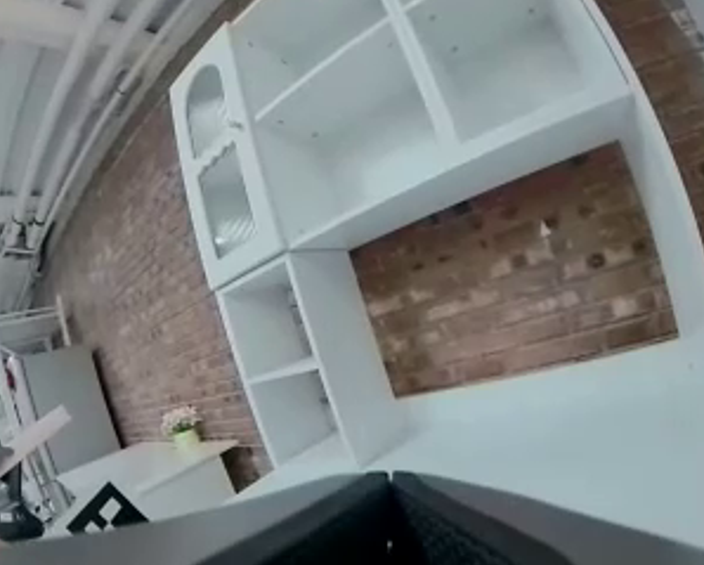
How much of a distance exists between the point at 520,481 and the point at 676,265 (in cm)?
44.7

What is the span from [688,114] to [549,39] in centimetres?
35.1

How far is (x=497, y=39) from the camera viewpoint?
26.94 inches

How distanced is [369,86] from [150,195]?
1.457m

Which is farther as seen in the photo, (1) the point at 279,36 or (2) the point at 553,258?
(1) the point at 279,36

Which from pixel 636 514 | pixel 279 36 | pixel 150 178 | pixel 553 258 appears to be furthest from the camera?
pixel 150 178

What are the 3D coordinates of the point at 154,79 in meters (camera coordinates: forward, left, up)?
(1.703, 1.074, 1.092)

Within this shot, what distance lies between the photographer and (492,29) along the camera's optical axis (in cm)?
65.0

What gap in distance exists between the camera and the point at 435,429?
808mm

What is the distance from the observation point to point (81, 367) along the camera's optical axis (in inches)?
91.22

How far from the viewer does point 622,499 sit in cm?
32.2

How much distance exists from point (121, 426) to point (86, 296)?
40.47 inches

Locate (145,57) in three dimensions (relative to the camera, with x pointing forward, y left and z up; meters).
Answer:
(1.486, 1.011, 1.082)

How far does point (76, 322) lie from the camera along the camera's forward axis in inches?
107.75

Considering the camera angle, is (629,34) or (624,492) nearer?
(624,492)

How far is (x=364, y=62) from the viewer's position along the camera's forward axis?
2.290 feet

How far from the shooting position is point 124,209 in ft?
6.427

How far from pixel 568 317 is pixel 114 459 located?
7.732ft

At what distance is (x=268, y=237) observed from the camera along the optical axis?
0.783 metres

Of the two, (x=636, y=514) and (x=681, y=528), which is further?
(x=636, y=514)

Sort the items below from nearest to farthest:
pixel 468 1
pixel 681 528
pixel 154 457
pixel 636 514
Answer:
pixel 681 528
pixel 636 514
pixel 468 1
pixel 154 457

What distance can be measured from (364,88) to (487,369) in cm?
75.5

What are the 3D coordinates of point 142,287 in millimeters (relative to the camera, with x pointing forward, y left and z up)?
(1876, 1163, -16)
